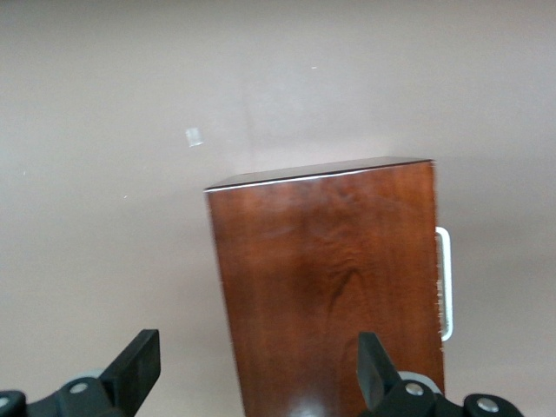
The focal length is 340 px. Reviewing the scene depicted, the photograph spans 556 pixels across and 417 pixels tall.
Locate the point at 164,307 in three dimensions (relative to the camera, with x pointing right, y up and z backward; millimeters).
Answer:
(-218, -180, -630)

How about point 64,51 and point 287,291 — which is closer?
point 287,291

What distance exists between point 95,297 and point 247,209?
0.432m

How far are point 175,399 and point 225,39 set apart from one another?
67.3 centimetres

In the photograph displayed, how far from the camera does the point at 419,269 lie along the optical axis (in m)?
0.389

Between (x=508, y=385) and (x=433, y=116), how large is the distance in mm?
531

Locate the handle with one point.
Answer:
(446, 282)

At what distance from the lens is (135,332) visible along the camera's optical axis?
0.640 m

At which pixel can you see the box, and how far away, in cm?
(334, 287), 39.4 cm

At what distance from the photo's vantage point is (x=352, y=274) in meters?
0.391

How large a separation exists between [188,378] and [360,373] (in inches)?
24.07

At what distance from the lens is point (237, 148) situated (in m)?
0.575

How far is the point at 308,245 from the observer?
15.20 inches

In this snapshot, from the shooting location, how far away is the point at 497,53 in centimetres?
53.9

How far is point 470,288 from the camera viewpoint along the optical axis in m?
0.610

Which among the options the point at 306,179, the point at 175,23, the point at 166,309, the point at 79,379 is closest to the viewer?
the point at 79,379

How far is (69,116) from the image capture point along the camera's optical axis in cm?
57.2

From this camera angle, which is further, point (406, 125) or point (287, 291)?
point (406, 125)

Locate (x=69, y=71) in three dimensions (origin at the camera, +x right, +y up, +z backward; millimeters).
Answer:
(-353, 236, -559)
